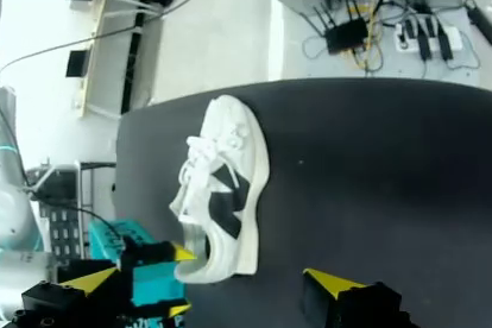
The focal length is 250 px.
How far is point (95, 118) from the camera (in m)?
2.909
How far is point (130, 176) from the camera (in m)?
0.876
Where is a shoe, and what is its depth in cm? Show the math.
Location: (226, 168)
Opposite edges: (207, 282), (232, 97)
Apparent size = √((232 - 207)² + (282 - 97)²) = 187 px
Physical size ≈ 27.7 cm
Distance = focal length · physical size / apparent size = 250 · 27.7 / 187 = 37.0 cm
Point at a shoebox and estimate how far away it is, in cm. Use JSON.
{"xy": [155, 283], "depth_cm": 51.8}
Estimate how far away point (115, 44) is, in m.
2.906
